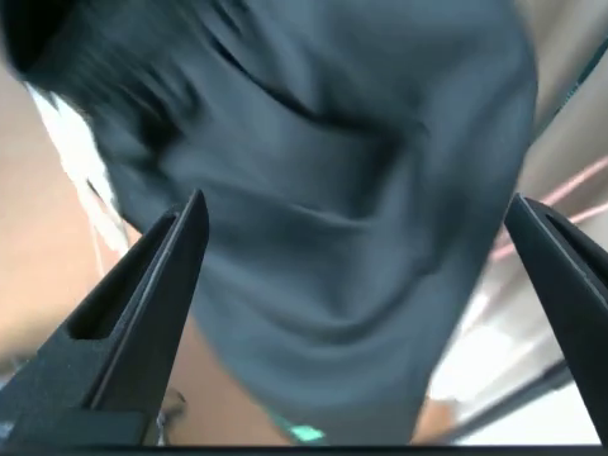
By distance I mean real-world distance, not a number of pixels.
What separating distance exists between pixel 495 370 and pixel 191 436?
2.666ft

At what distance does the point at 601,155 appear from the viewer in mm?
654

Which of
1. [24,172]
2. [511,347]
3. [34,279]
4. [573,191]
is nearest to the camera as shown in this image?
[573,191]

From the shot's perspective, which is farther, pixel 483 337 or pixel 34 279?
pixel 34 279

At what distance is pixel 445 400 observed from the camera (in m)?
1.215

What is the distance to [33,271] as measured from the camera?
4.172 ft

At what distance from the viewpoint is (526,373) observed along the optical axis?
89.8 centimetres

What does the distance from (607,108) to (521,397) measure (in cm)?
47.0

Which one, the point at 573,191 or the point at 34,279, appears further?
the point at 34,279

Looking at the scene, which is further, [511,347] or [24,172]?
[24,172]

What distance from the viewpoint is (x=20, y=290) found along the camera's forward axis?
123.1 centimetres

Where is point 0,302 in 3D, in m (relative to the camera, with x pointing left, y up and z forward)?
(0.856, -0.210, 1.200)

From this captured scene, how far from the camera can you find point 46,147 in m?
1.582

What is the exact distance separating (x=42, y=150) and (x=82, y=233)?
0.447 m

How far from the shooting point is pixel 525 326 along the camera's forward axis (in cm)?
87.5

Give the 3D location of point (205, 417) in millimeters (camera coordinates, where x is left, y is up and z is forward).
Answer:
(263, -513, 1120)

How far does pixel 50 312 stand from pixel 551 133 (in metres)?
1.332

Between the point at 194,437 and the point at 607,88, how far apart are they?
3.878ft

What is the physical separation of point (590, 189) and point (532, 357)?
437 millimetres

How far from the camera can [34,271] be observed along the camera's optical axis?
1272mm

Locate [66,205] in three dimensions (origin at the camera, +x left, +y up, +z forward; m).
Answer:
(0.803, 0.075, 1.433)

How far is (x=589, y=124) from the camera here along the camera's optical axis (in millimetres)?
648

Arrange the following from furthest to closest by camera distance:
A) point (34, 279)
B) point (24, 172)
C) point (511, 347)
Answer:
point (24, 172)
point (34, 279)
point (511, 347)
